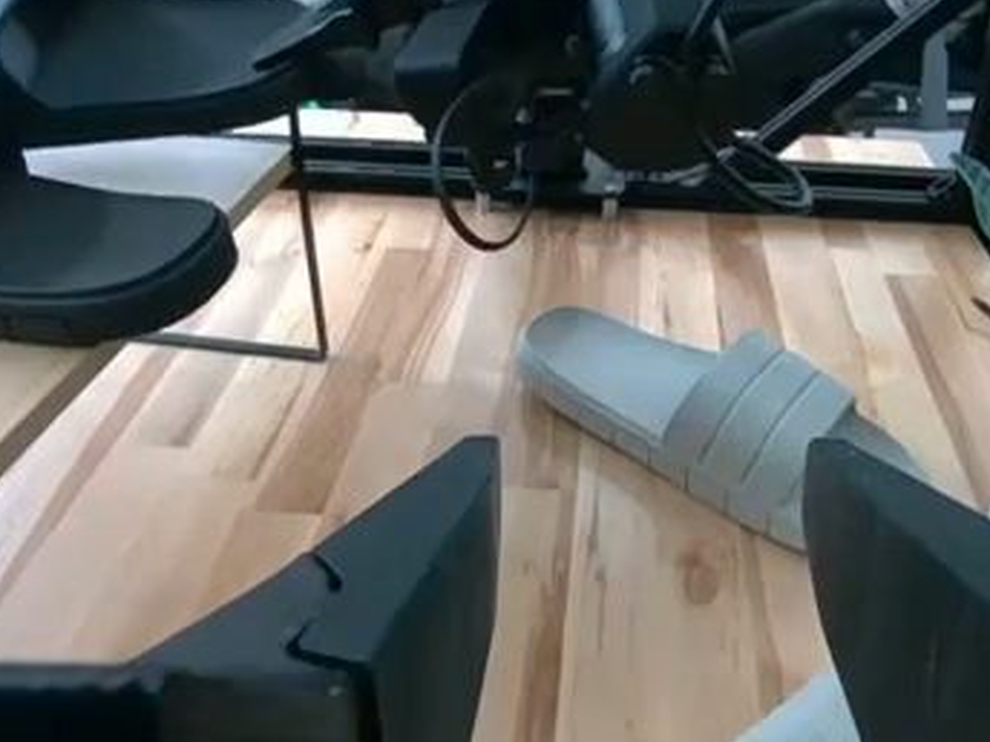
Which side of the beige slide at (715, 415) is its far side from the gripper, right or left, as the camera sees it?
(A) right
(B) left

A

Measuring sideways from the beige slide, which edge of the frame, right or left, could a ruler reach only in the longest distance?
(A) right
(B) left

B

